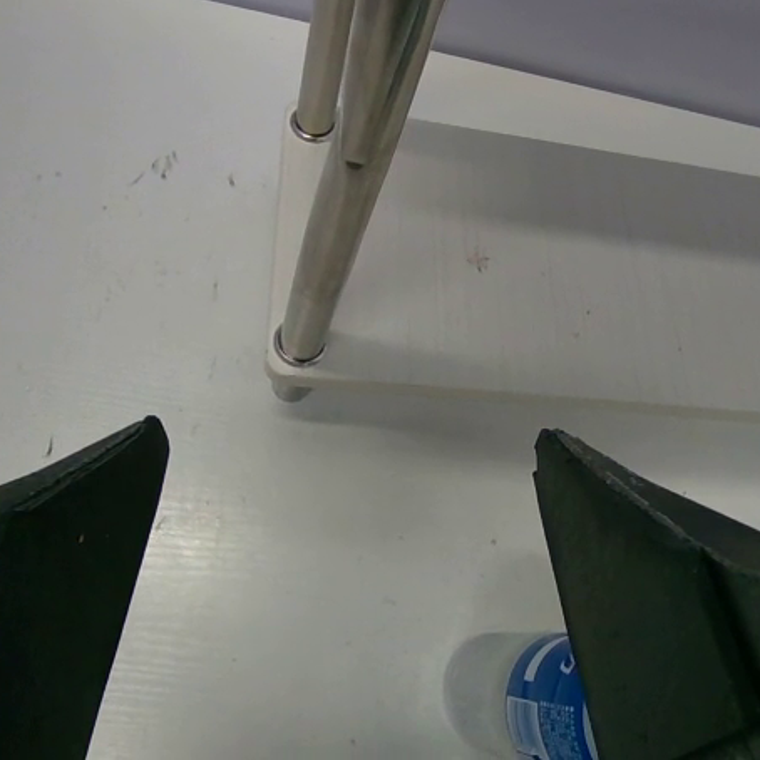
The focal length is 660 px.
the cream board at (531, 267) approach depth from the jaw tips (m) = 0.239
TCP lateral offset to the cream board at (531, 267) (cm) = 10.5 right
